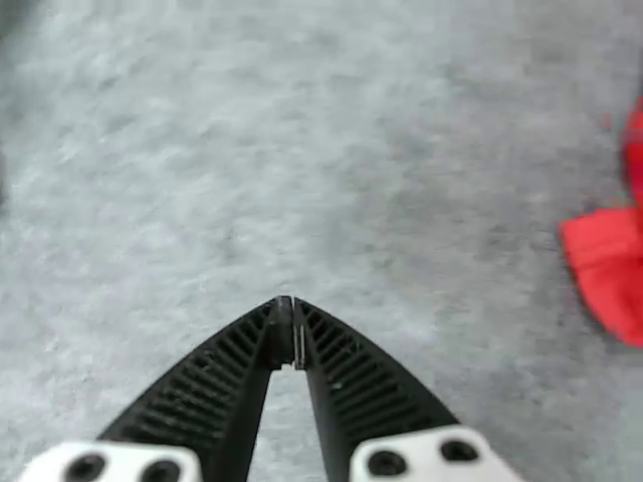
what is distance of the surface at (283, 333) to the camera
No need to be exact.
121 millimeters

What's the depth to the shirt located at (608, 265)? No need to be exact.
165 millimeters

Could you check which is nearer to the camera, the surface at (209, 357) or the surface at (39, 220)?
the surface at (209, 357)

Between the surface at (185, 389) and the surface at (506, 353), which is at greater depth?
the surface at (506, 353)

